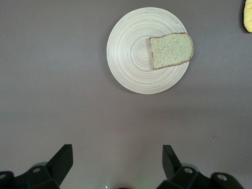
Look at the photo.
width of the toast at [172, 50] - 6 in
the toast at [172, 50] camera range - 21 in
